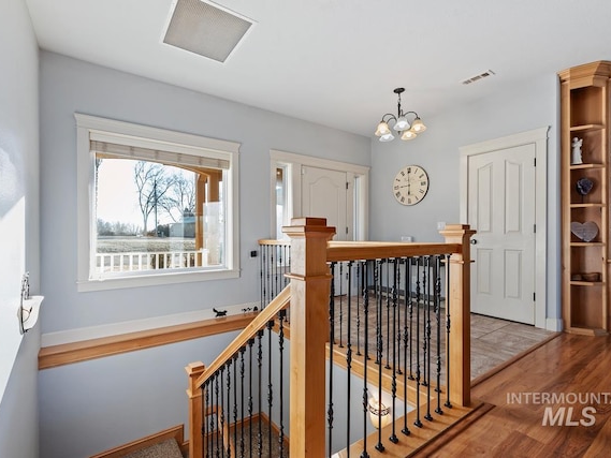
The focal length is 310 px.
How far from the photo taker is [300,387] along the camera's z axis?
120 cm

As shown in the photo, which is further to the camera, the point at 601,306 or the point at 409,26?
the point at 601,306

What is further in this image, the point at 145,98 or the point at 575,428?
the point at 145,98

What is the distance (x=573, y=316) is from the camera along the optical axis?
134 inches

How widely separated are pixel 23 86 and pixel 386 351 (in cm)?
346

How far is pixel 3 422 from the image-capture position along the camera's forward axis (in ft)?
5.21

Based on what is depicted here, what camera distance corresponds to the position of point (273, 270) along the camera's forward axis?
410 centimetres

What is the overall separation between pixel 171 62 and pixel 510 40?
10.1 feet

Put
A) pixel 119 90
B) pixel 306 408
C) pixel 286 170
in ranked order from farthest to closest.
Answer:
pixel 286 170, pixel 119 90, pixel 306 408

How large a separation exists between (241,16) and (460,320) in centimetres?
263

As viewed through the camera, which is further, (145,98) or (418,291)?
(145,98)

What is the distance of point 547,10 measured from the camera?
237 cm

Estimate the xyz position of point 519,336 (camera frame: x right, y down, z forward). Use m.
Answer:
(2.11, 1.06, 3.17)

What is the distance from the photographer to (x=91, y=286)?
3003 millimetres

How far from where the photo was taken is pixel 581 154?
3365mm

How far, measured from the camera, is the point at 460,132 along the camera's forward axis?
4.16 meters

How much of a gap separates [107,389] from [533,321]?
449 centimetres

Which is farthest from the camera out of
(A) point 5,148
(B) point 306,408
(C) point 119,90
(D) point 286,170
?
(D) point 286,170

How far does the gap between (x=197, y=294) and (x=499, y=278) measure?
3582mm

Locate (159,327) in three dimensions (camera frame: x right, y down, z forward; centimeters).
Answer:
(-161, 108, 336)

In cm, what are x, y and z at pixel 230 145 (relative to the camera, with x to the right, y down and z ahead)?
(-95, -105, 387)

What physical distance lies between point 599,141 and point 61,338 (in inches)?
223

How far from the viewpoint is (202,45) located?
2.75 metres
